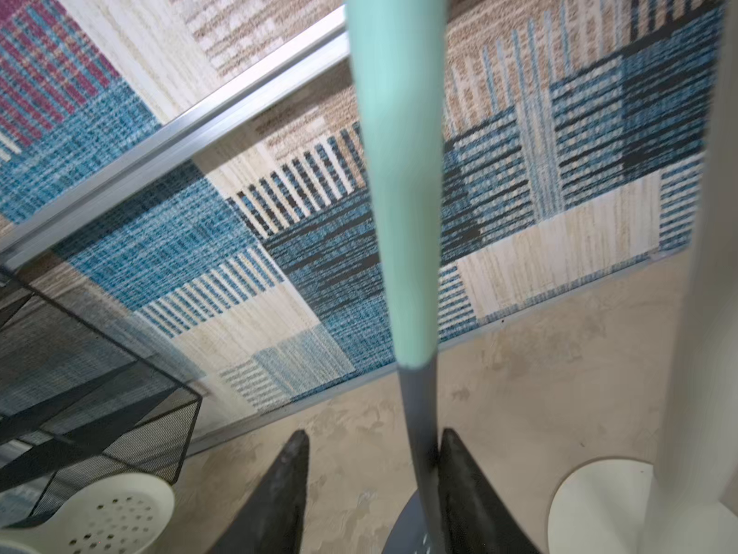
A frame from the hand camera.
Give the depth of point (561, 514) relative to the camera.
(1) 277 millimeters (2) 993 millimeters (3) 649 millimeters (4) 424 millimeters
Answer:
1
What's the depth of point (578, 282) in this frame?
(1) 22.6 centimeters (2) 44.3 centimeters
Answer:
2
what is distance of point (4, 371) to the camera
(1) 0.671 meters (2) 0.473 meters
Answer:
2
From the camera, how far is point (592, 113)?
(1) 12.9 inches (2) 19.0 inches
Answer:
1
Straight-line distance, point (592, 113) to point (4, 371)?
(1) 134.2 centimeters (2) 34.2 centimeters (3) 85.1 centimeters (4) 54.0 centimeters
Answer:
3
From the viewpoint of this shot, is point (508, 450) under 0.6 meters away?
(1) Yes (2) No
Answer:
1
